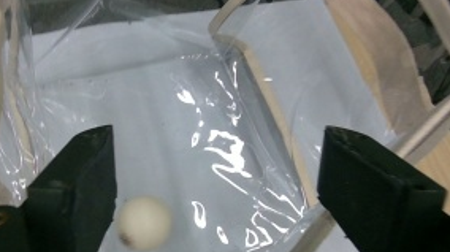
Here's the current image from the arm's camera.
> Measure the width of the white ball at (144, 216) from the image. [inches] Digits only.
1.8
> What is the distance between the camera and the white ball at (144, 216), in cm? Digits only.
30.1
